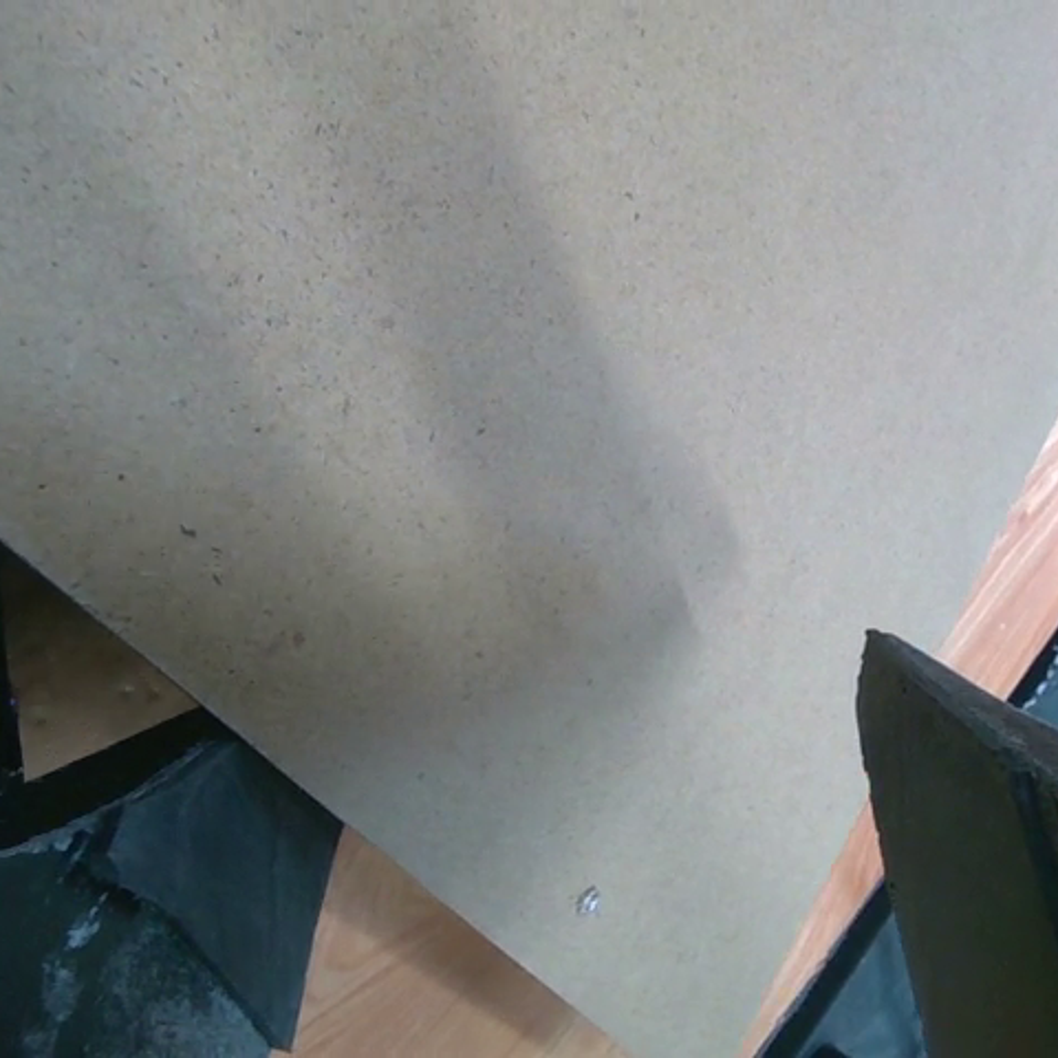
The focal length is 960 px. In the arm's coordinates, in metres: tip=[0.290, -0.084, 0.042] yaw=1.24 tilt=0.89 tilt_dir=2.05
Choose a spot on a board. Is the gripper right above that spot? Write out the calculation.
Board: at (424, 331)
Spot straight below the gripper: (583, 637)
Gap right in the image ~ -0.031 m
Gap up in the image ~ 0.050 m
Image right, in the arm's axes = (cos(yaw), sin(yaw)) = (cos(1.24), sin(1.24)) = (0.325, 0.946)
Image up, in the arm's axes = (-sin(yaw), cos(yaw)) = (-0.946, 0.325)
Move = gap right * image right + gap up * image up = -0.031 * (0.325, 0.946) + 0.050 * (-0.946, 0.325) = (-0.057, -0.013) m
Goal = tip + move = (0.290, -0.084) + (-0.057, -0.013) = (0.233, -0.097) m
Distance to move = sqrt((-0.057)**2 + (-0.013)**2) = 0.058 m
Lined up (within 0.02 m)? 0.058 >= 0.02, so no
